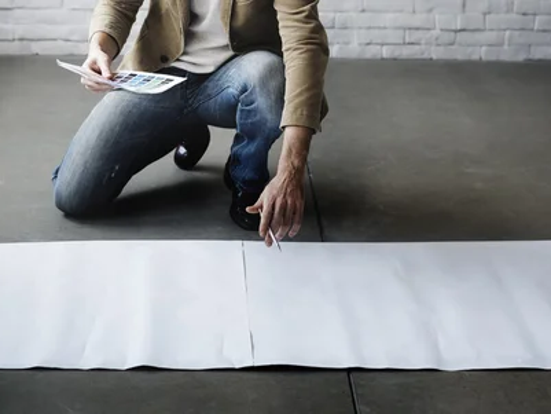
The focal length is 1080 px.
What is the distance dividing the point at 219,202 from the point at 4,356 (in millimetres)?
824

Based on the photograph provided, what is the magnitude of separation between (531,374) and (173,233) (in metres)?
0.88

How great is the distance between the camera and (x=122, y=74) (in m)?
2.34

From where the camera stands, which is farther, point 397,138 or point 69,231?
point 397,138

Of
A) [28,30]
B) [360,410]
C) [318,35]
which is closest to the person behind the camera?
[360,410]

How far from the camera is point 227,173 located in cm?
265

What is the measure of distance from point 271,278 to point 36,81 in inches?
61.6

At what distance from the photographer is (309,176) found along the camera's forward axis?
9.17ft

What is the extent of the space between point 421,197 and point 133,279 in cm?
85

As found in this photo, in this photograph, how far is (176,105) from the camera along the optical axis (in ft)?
8.09

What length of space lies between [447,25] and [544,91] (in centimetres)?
44

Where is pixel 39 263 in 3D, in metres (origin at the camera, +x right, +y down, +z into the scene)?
(-0.49, 0.12, 2.24)

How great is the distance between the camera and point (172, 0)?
7.93ft

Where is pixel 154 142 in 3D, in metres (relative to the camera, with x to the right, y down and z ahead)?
(-0.28, -0.15, 2.51)

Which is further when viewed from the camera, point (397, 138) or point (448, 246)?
point (397, 138)

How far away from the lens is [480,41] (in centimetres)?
380

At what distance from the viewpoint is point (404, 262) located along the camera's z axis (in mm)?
2308

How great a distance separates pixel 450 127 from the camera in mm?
3183

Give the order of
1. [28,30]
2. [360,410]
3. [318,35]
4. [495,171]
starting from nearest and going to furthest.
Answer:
[360,410] → [318,35] → [495,171] → [28,30]

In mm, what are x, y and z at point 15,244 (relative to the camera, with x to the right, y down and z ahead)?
(-565, 81, 2334)

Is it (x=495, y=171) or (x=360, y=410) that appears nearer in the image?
(x=360, y=410)

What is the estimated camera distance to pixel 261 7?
94.1 inches

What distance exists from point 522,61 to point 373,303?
196cm
